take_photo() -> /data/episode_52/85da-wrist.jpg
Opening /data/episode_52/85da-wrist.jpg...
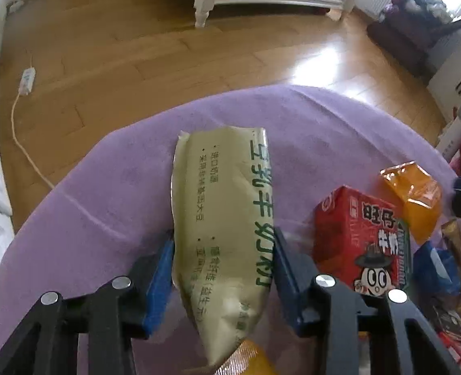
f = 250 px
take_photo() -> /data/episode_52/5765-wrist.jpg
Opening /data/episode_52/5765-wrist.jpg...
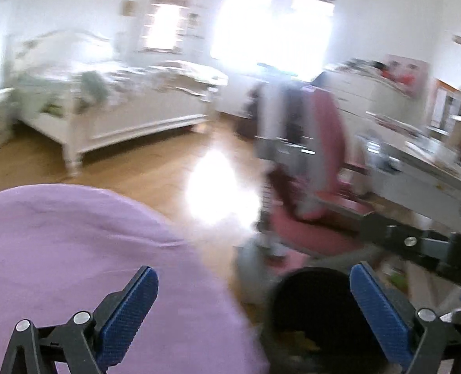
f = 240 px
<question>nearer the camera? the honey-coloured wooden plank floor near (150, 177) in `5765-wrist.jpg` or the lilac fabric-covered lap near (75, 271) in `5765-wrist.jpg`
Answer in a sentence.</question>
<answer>The lilac fabric-covered lap sits closer.</answer>
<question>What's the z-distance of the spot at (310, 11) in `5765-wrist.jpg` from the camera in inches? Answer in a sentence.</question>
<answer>It's about 100.5 inches away.</answer>
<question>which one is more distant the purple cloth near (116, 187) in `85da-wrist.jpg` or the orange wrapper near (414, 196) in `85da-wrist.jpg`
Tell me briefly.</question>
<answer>The orange wrapper, I'd say.</answer>
